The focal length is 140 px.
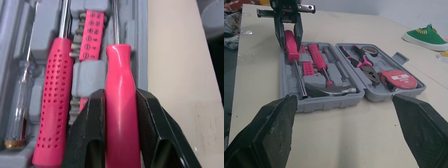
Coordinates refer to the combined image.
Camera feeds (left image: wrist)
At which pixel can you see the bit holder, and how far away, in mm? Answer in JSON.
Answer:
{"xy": [90, 38], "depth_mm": 110}

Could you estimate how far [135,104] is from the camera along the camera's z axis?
0.085m

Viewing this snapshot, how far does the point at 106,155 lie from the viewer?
0.248 ft

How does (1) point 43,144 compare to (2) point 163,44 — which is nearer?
(1) point 43,144

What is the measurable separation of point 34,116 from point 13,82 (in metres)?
0.031

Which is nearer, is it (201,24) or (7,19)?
(7,19)

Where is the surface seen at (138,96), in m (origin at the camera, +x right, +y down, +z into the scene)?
(0.016, 0.008, 0.085)

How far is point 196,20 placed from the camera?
5.60 inches

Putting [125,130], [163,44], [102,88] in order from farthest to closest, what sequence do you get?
[163,44]
[102,88]
[125,130]

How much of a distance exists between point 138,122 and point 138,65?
48mm

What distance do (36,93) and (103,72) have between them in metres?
0.058

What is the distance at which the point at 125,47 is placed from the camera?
0.325 ft

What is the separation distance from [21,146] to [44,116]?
3.0 cm

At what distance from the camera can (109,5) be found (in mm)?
118

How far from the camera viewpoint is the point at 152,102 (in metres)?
0.071

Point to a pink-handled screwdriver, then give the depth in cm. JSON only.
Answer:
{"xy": [52, 104], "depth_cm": 10.0}

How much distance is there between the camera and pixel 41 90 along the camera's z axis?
11.3cm

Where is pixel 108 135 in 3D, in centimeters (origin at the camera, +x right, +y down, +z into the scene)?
(-0.2, 3.0, 7.8)

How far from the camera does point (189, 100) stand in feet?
0.421
